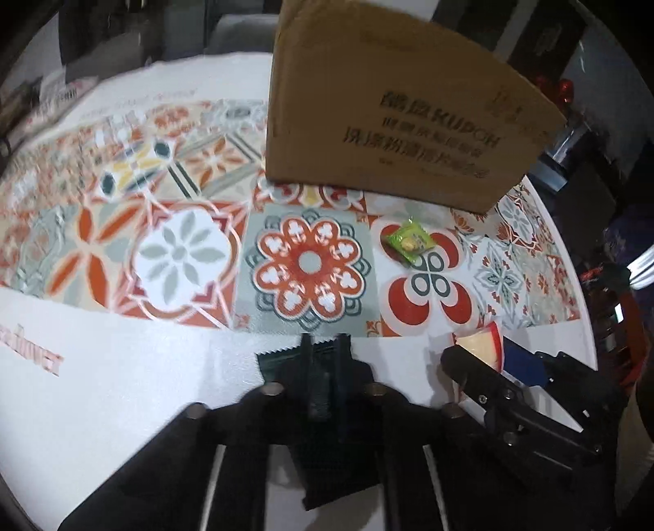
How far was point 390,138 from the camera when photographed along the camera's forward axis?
0.502 ft

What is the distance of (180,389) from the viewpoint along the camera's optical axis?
4.58 inches

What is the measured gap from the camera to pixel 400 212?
208mm

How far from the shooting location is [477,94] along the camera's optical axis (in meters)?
0.109

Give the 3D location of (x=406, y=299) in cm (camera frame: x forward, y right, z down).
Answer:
(16.9, 5.8, 1.5)

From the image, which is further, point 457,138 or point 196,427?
point 457,138

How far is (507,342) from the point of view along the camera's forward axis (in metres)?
0.123

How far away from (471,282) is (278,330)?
0.164m

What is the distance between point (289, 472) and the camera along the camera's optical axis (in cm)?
10.8

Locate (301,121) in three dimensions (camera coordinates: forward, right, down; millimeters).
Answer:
(140, -15, -102)

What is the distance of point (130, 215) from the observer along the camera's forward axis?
0.157 m

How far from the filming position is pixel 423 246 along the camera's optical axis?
182 mm

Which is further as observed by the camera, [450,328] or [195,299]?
[450,328]

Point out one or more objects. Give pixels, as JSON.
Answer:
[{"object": "dark serrated pouch", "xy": [286, 361]}]

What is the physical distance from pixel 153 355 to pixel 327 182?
17.9 cm

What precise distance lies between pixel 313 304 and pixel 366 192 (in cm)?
11.6

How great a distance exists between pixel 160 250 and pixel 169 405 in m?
0.104

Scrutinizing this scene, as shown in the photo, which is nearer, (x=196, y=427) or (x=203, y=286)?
(x=196, y=427)
